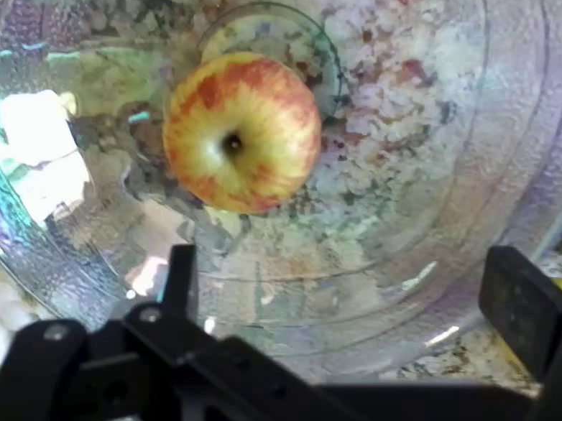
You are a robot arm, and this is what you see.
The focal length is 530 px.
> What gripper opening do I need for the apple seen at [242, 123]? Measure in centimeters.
Approximately 7.7 centimeters
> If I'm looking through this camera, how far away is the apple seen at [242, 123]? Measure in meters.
Approximately 0.251 meters
